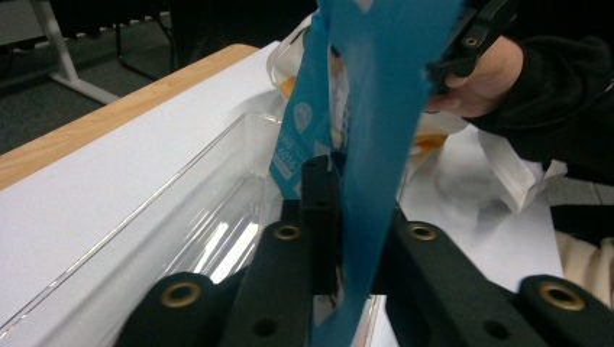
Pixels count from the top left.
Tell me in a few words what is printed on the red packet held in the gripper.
The packet is blue, not red.
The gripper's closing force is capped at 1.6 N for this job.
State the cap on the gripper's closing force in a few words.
1.6 N
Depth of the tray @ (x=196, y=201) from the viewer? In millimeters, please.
roughly 288 mm
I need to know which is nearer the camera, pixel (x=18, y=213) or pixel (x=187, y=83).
pixel (x=18, y=213)
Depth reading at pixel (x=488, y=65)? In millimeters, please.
roughly 207 mm
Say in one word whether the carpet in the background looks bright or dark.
Dark
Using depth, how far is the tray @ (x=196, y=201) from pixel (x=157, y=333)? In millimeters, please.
roughly 250 mm
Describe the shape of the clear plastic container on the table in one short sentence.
It is a rectangular, open-topped box.
